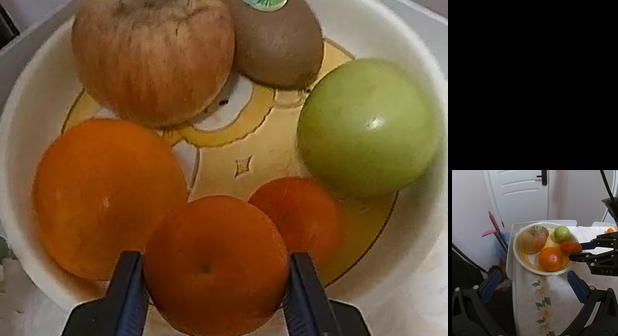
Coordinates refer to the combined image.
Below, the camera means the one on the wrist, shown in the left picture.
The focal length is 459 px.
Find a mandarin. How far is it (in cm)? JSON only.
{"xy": [215, 267], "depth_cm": 10.4}
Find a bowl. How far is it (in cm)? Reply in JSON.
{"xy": [423, 60], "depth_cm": 18.8}
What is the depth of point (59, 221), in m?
0.149
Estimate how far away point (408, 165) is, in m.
0.155
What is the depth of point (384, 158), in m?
0.155
